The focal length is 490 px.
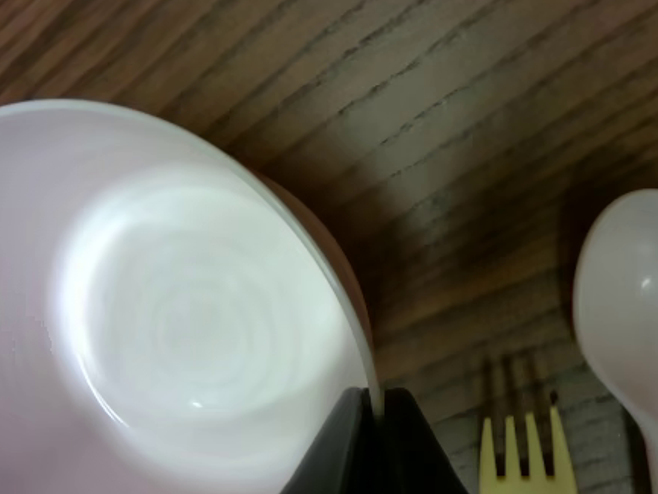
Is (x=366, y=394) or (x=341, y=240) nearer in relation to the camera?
(x=366, y=394)

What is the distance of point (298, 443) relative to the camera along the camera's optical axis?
14.2 cm

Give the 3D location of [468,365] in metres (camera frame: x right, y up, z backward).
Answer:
(0.037, -0.031, -0.128)

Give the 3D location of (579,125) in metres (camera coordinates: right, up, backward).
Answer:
(0.059, 0.029, -0.110)

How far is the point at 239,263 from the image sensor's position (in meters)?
0.136

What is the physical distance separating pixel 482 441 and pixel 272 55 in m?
0.115

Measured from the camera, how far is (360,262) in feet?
0.427

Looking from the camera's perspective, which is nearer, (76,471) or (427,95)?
(427,95)

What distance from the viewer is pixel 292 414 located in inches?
5.58

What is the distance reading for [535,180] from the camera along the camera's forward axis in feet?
0.377

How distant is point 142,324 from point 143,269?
17 millimetres

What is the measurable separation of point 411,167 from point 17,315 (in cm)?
11.3

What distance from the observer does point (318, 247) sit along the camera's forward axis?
127mm

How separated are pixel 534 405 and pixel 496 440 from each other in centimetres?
1.4

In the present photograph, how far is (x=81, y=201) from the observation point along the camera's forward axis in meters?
0.135

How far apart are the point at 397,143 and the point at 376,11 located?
3.2 cm

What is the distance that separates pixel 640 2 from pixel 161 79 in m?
0.119

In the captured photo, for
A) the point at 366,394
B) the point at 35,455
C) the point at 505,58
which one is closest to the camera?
the point at 366,394

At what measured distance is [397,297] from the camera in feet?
0.424

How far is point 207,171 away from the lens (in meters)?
0.129

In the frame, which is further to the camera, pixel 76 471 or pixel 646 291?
pixel 76 471

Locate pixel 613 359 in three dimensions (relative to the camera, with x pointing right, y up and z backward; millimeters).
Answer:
(66, -26, -109)

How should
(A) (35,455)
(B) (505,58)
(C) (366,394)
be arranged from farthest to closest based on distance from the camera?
(A) (35,455) > (B) (505,58) > (C) (366,394)
